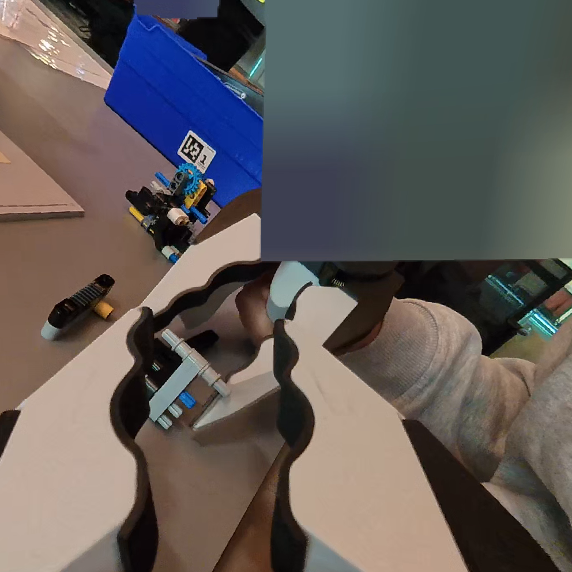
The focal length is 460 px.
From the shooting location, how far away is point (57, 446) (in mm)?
76

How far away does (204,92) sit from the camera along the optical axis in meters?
0.54

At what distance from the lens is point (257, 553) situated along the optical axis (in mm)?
182

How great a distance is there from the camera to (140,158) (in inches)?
19.56

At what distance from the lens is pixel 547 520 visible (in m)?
0.22

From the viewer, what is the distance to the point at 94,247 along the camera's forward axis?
0.29 meters

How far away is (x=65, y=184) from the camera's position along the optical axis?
0.33 m

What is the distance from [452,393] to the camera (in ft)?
1.07

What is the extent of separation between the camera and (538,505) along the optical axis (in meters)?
0.23
